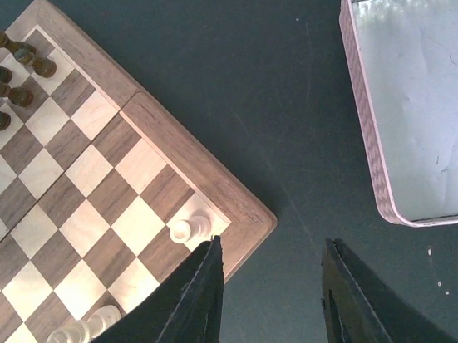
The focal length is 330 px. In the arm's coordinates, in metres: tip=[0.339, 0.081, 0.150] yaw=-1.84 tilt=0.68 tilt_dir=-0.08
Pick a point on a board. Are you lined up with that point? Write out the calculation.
Board: at (102, 170)
Going straight down, the gripper lands at: (300, 233)
Offset right in the image ≈ -0.144 m
Offset up in the image ≈ 0.044 m
Image right, in the arm's axes = (cos(yaw), sin(yaw)) = (cos(-1.84), sin(-1.84)) = (-0.266, -0.964)
Image up, in the arm's axes = (-sin(yaw), cos(yaw)) = (0.964, -0.266)
Move = offset right · image right + offset up · image up = -0.144 · (-0.266, -0.964) + 0.044 · (0.964, -0.266) = (0.081, 0.127) m
Goal = tip + move = (0.339, 0.081) + (0.081, 0.127) = (0.420, 0.208) m
Distance to move = √(0.081² + 0.127²) = 0.151 m
Lined up (within 0.02 m)? 0.151 ≥ 0.02, so no
